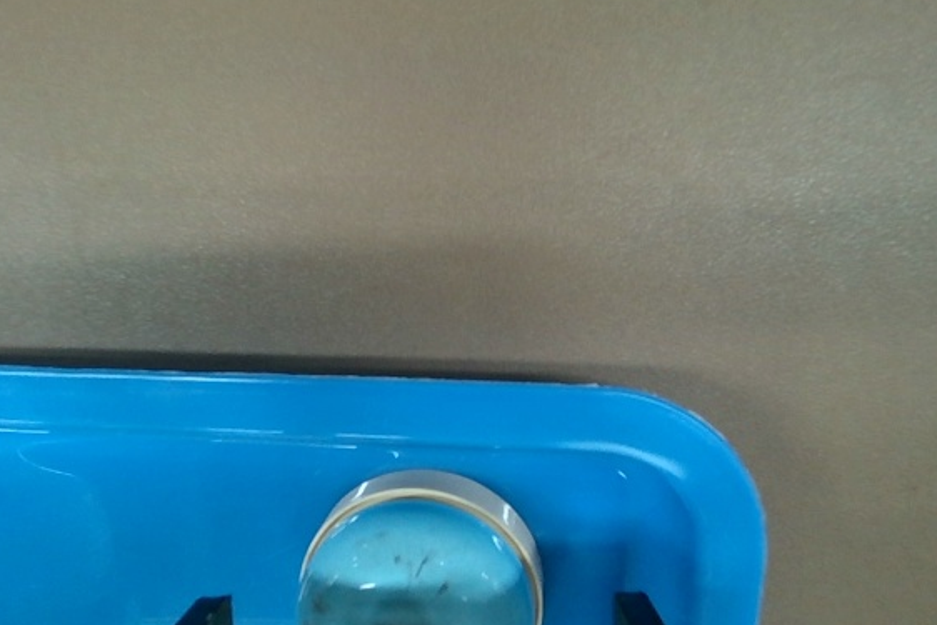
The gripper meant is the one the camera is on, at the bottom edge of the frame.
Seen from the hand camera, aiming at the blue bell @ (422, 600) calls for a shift up.
